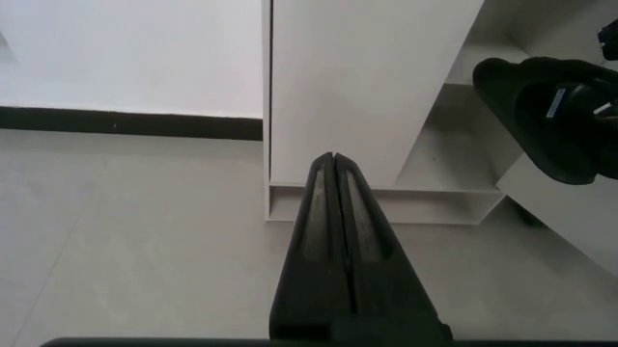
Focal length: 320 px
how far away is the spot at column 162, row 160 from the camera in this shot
53.3 centimeters.
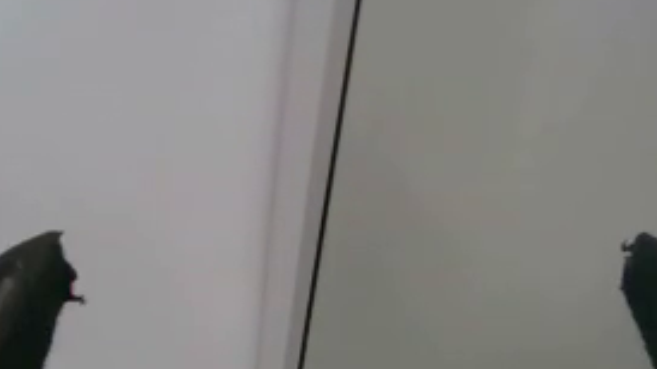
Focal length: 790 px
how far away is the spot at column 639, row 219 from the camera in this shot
30.3 centimeters.
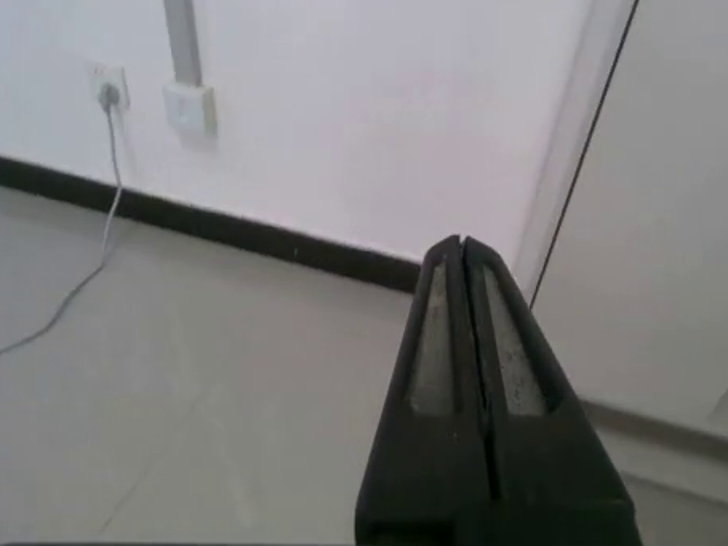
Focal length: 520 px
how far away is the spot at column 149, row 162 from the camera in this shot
67.0 centimeters.
